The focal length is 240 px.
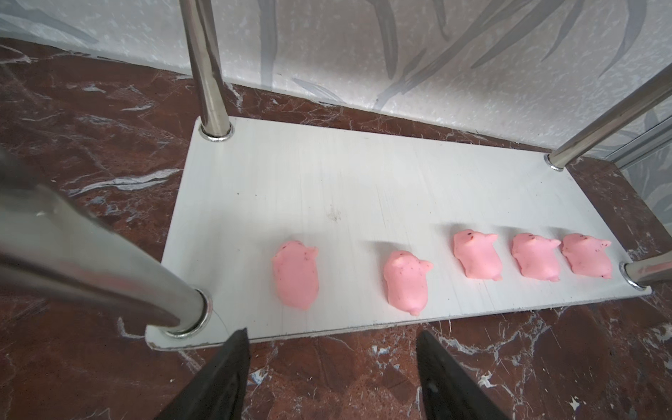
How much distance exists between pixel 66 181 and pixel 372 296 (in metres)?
0.320

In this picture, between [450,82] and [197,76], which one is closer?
[197,76]

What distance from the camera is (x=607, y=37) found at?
37.6 cm

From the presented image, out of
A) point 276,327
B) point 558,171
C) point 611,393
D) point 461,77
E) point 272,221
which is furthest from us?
point 461,77

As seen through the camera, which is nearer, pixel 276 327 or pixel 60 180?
pixel 276 327

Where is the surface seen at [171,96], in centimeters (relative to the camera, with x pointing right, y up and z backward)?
(-22.8, 14.7, -33.1)

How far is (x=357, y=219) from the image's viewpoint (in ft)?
0.743

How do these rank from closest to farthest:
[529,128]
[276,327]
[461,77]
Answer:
[276,327] → [461,77] → [529,128]

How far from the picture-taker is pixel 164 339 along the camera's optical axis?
0.490 feet

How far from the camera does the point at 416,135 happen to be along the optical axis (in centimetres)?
42.0

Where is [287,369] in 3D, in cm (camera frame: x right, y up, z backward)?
(-4.3, -13.1, -21.3)

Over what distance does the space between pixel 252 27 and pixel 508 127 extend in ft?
1.701

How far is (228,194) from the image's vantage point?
0.207m

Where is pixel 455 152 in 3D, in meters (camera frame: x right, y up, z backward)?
(0.156, 0.070, -0.314)

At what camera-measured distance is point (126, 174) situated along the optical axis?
262mm

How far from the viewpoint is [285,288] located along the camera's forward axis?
0.527ft

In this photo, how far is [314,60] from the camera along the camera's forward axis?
388 mm

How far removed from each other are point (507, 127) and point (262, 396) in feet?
1.991

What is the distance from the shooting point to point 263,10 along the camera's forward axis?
0.332m

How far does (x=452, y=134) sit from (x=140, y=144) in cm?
48.2

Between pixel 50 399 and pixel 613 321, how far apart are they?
1.956ft

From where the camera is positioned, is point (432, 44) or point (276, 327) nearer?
point (276, 327)

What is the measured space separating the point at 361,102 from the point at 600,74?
422mm
